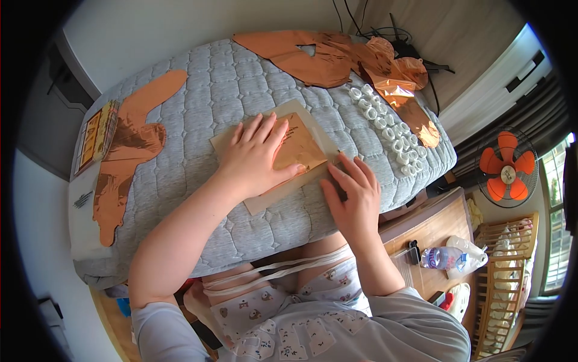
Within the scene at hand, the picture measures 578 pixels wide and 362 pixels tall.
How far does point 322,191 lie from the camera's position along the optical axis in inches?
12.24

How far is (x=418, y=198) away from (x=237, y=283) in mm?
1080

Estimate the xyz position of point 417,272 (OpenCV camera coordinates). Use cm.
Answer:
(53.8, 37.2, 62.1)

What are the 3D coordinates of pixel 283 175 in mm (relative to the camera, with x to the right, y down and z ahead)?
(-20, -20, 289)

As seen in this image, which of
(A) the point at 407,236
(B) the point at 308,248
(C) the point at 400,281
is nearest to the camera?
(C) the point at 400,281

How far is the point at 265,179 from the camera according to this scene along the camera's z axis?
10.71 inches

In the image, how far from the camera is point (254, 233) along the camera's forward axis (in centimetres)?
28.2

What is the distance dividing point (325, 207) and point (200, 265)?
0.248 meters

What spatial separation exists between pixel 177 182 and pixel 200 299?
0.433 m

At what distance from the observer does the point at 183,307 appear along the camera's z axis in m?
0.461

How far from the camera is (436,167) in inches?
14.59

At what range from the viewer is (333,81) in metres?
0.379

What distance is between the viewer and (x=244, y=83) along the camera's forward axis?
35.6cm

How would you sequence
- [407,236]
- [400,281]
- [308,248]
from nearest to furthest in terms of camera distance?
[400,281] < [308,248] < [407,236]

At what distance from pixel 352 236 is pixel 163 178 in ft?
1.142

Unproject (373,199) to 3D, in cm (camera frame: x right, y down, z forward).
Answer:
(12.3, 1.9, 27.8)

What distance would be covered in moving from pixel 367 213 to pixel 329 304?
308 mm

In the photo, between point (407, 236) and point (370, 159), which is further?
point (407, 236)

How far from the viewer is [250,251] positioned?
29.4cm

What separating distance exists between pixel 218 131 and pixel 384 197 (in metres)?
0.348

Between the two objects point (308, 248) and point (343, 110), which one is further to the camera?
point (308, 248)

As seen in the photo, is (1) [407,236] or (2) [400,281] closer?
(2) [400,281]

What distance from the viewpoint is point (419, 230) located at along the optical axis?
689 mm
